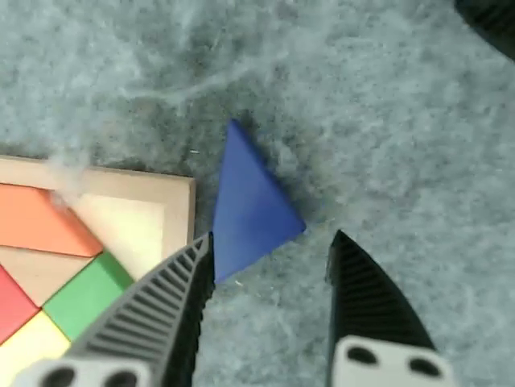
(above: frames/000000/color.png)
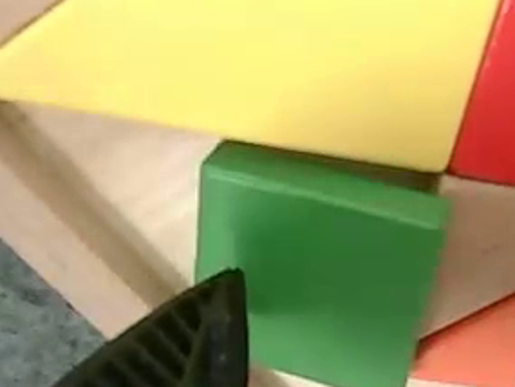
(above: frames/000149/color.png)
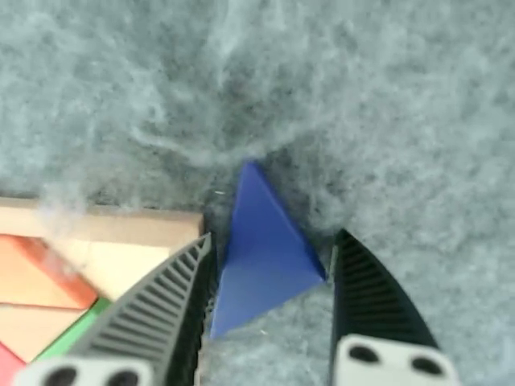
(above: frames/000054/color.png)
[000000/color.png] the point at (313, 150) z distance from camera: 138 millimeters
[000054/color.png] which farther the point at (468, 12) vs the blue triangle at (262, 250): the blue triangle at (262, 250)
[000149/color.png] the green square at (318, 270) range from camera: 127 millimeters
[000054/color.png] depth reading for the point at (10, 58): 101 millimeters
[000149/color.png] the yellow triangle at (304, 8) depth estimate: 111 millimeters
